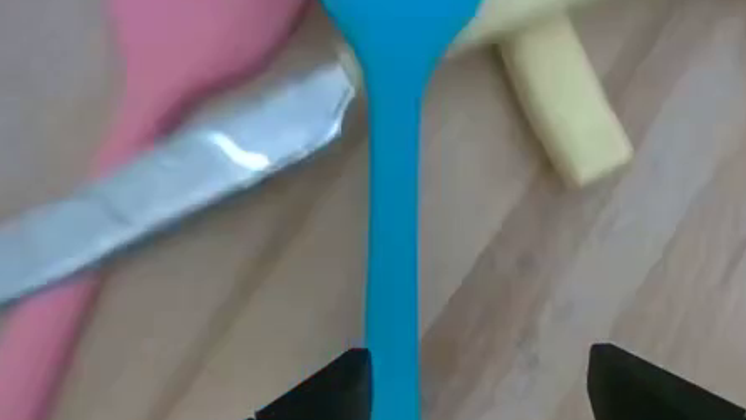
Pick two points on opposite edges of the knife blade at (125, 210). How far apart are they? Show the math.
Real size: about 1.4 cm
Edges: (108, 176), (140, 239)
Apparent size = sqrt((140 - 108)^2 + (239 - 176)^2) = 71 px
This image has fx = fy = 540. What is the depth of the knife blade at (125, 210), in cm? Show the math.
Depth = focal length * real size / apparent size = 540 * 1.4 / 71 = 10.6 cm
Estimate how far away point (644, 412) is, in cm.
8.2
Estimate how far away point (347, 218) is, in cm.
13.0
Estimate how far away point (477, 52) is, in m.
0.14
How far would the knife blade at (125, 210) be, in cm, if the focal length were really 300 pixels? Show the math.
Depth = focal length * real size / apparent size = 300 * 1.4 / 71 = 5.9 cm
